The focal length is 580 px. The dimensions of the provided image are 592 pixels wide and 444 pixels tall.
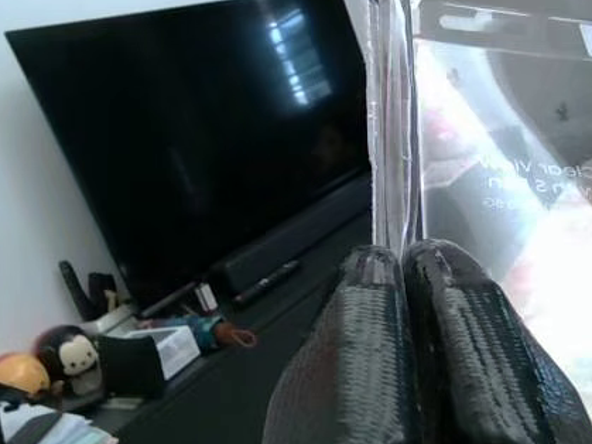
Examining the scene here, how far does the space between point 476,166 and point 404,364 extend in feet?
0.276

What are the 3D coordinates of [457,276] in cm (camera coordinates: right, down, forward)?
(2.2, 0.7, 7.6)

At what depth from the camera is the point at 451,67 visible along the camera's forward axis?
0.488 ft

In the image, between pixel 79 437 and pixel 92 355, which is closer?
pixel 79 437

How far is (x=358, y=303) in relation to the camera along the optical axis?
0.071 meters

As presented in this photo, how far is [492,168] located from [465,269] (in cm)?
6.6

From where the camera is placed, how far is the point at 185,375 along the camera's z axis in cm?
97.0

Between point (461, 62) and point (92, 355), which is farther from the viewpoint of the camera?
point (92, 355)

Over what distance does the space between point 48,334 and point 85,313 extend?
0.086 m

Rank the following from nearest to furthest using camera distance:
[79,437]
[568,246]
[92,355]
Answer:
1. [568,246]
2. [79,437]
3. [92,355]

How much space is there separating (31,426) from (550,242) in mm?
906

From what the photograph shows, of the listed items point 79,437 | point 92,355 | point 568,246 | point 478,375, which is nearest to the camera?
point 478,375

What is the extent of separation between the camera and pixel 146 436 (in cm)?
89.1

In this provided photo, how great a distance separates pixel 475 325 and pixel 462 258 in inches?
0.72

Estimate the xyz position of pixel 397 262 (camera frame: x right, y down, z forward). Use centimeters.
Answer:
(1.6, 0.6, 8.7)

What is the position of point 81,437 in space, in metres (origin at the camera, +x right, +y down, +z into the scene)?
(-0.296, 0.299, 0.832)

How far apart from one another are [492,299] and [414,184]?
0.044 m

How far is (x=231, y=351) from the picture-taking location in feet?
3.287

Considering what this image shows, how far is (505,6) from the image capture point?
16.3 centimetres

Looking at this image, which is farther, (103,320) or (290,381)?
(103,320)

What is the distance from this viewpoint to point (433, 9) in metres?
0.158

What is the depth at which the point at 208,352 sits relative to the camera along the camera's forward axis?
1.015 m

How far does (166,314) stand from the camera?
120.7 centimetres
